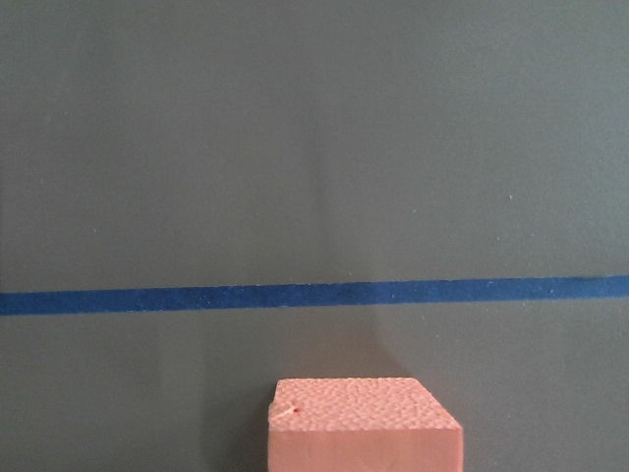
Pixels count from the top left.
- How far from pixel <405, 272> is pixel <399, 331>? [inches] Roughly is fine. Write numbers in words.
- one inch
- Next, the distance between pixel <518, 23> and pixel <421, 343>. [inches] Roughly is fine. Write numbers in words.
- six inches
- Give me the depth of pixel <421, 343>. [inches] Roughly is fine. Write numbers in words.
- eight inches
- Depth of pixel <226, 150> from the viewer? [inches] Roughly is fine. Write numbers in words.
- eight inches
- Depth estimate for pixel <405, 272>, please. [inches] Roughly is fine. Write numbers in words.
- eight inches
